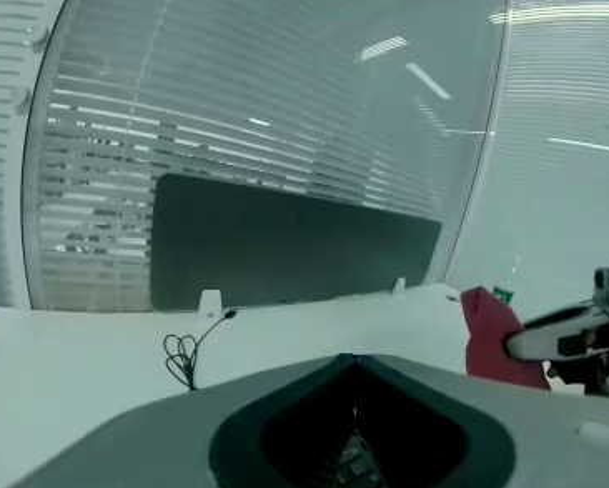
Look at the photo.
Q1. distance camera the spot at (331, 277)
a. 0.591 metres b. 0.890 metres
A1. a

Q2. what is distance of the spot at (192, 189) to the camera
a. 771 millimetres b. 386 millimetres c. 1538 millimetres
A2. b

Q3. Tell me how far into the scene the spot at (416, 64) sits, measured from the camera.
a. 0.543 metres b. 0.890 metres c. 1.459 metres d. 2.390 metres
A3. a

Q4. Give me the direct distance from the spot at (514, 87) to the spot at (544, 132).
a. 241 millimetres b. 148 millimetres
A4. a

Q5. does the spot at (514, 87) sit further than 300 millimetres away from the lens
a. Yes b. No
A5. a

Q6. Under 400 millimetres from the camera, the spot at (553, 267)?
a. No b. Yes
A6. a

